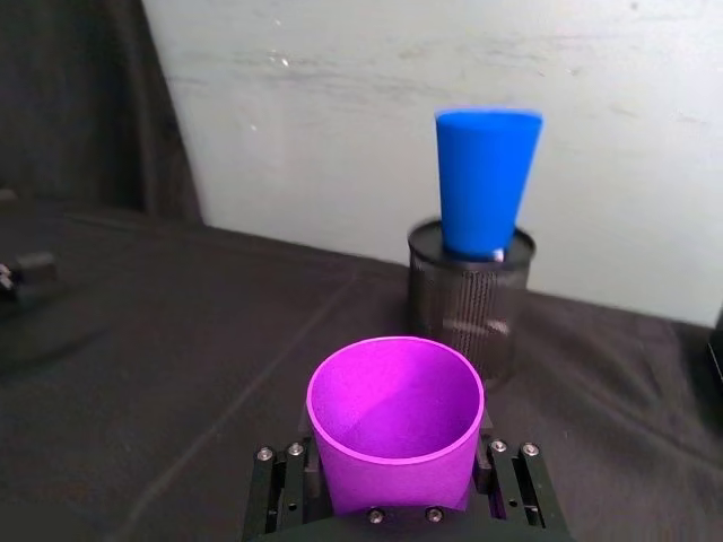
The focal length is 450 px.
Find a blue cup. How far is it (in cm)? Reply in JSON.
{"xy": [486, 146], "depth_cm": 24.3}
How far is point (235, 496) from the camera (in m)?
0.235
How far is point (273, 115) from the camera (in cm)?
78.9
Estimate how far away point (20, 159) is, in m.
0.689
